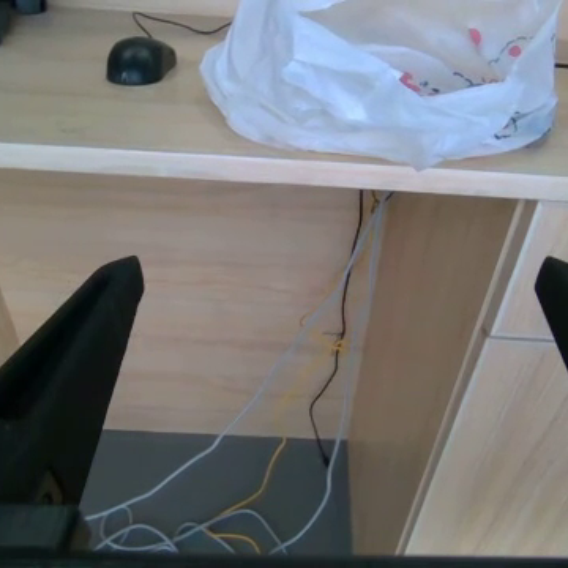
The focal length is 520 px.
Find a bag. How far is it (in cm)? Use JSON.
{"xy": [387, 71], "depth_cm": 26.7}
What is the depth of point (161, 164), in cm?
35.2
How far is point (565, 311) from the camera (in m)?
0.121
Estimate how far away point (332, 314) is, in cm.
105.3
